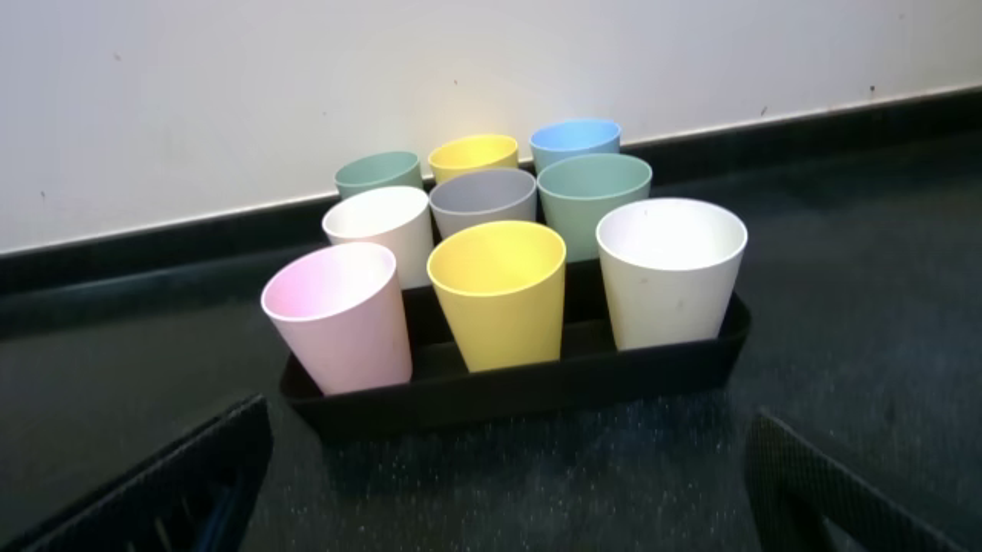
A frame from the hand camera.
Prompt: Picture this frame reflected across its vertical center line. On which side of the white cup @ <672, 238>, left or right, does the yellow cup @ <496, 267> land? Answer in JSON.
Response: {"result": "right"}

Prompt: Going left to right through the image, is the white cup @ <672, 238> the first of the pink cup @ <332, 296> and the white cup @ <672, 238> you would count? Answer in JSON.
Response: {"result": "no"}

